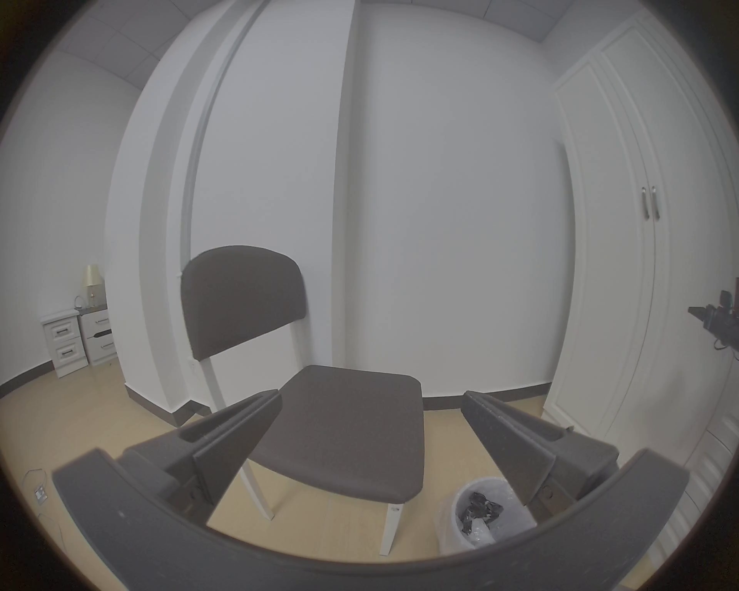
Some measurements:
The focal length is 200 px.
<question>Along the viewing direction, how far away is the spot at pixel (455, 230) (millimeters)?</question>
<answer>849 millimeters.</answer>
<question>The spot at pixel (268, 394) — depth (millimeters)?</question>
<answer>The spot at pixel (268, 394) sits about 86 millimeters away.</answer>
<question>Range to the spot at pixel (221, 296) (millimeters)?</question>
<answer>It's roughly 320 millimeters from the lens.</answer>
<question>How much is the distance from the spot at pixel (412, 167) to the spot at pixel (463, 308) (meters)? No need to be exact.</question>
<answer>Looks like 0.71 meters.</answer>
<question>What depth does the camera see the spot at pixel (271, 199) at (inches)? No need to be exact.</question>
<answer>Approximately 23 inches.</answer>
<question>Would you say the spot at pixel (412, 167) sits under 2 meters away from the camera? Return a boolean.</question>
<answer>True</answer>
